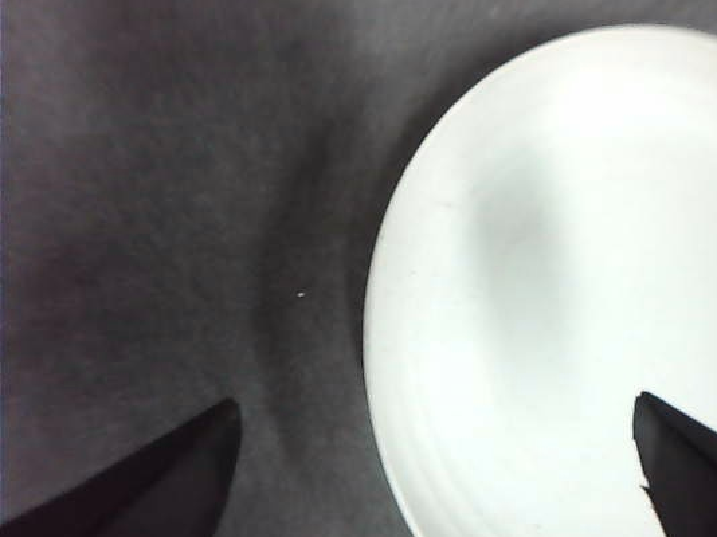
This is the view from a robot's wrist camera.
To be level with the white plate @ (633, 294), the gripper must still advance 95 mm.
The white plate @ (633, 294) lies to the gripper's right.
